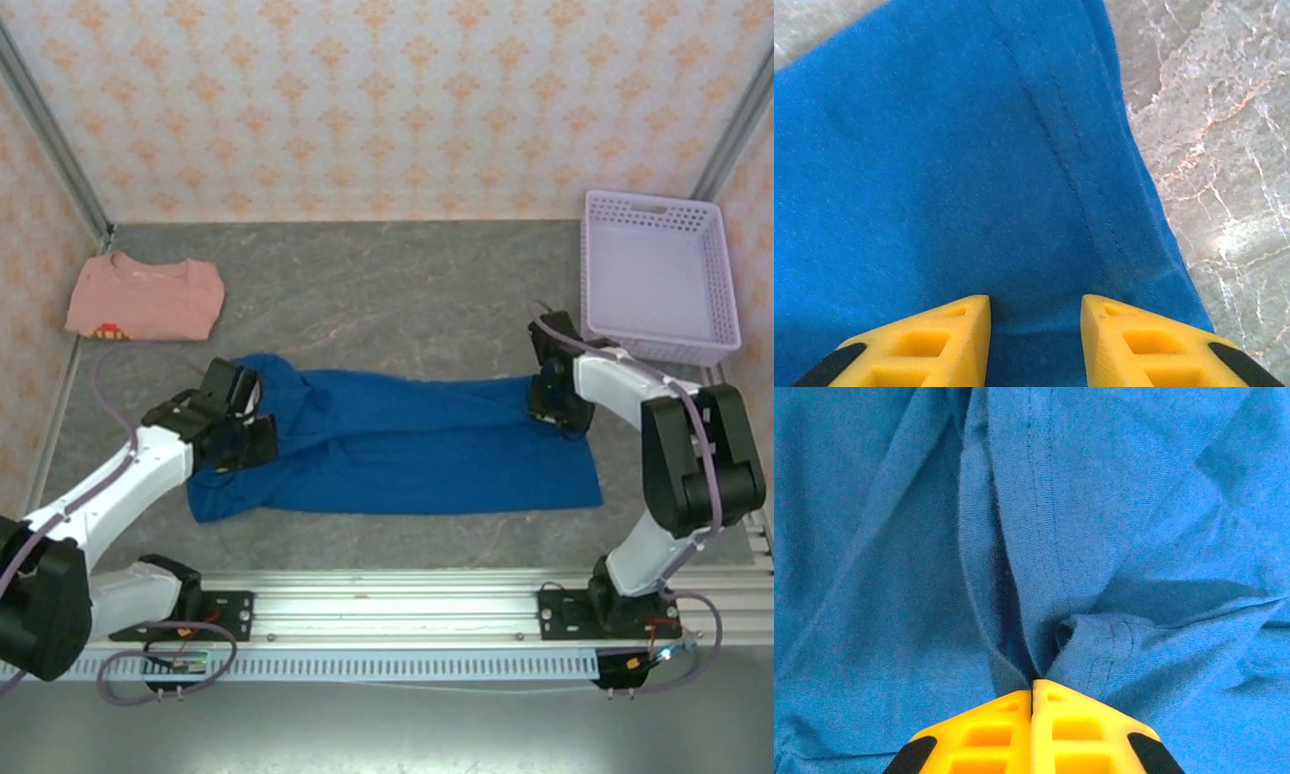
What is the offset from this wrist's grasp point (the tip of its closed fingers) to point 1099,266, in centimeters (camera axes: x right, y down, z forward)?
(1.9, -1.2, 0.2)

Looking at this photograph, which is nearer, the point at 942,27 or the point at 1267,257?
the point at 942,27

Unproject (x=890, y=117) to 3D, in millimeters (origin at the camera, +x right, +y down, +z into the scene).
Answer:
(-38, -19, 81)

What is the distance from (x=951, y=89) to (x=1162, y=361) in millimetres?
77

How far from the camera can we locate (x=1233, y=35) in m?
0.087

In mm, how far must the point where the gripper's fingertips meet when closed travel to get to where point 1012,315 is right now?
9

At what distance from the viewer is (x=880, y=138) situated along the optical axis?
3.25 inches

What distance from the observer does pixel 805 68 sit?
75 millimetres

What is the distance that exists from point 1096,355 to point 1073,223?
0.035 meters

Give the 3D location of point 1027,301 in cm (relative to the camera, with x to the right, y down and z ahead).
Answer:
(-0.2, 3.4, 9.6)

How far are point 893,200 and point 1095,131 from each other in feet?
0.193

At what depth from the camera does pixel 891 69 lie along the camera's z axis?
0.078 metres

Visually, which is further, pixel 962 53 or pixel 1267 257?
pixel 1267 257

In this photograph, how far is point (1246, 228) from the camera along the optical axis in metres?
0.099

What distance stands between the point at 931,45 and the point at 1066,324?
89mm

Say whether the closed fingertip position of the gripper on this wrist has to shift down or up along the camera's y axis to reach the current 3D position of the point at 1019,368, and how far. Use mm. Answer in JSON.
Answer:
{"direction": "down", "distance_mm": 23}

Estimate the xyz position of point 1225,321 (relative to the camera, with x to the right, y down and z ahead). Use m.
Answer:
(0.065, 0.044, 0.106)

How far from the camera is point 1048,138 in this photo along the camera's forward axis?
0.285ft

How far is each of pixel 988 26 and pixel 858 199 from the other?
0.188 ft

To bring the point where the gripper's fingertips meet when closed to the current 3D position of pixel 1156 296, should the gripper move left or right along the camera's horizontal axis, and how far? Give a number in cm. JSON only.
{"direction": "right", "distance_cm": 3.7}

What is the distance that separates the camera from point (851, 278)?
0.297 feet

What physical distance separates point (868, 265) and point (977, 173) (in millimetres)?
41

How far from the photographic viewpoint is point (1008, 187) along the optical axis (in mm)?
89

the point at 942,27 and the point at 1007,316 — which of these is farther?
the point at 1007,316

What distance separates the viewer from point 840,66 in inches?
2.98
